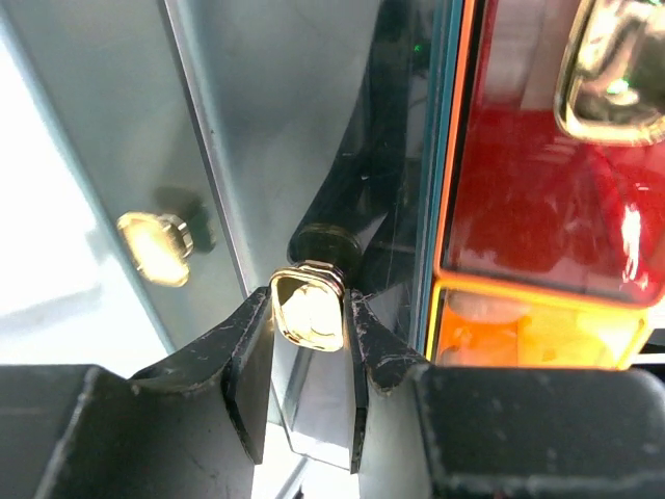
In this image, the spot at <304, 412> is behind the small gold drawer knob seen at <309, 301> by roughly 4 inches.
The spot at <68, 252> and the small gold drawer knob seen at <309, 301> are 5 inches apart.
The spot at <230, 124> and the spot at <640, 311> are 6 inches apart.
Relative to the camera, the spot at <329, 281> sits at a depth of 5 inches.
Along the camera's viewing axis, the spot at <123, 135> is 6 inches out.
